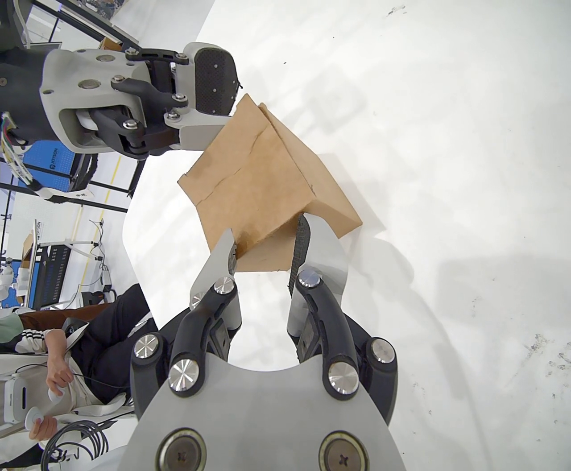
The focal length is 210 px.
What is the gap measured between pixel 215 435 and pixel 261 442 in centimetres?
1.0

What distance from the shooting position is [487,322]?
4.26 inches

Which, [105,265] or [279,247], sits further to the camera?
[105,265]

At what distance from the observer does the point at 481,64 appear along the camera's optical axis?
0.401ft

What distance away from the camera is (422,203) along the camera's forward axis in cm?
13.8

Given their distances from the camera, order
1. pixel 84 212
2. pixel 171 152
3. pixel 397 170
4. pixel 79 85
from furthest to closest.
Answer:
pixel 84 212 → pixel 171 152 → pixel 397 170 → pixel 79 85

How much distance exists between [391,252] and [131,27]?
440.2 cm

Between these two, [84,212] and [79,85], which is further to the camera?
[84,212]

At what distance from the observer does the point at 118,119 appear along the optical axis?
115 millimetres

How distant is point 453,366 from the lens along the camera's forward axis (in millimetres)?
115

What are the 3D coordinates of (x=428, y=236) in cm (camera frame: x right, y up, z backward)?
(10.3, -0.5, -13.3)

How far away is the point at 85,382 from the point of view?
75.9 centimetres

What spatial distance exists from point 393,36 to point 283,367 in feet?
0.978

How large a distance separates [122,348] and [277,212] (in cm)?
102.1

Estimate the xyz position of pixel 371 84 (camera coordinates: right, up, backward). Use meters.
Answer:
(0.085, 0.121, -0.171)

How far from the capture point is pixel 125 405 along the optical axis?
848 mm

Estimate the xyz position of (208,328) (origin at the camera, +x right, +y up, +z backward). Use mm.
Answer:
(-21, -34, -71)

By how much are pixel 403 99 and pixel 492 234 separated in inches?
4.44

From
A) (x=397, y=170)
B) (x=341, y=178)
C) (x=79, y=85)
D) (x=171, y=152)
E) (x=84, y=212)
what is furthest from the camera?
(x=84, y=212)

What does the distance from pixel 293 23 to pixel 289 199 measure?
0.265 m

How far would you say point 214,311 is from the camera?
0.077m

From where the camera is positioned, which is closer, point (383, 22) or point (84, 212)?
point (383, 22)

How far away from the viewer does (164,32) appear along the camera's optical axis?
211.9 cm
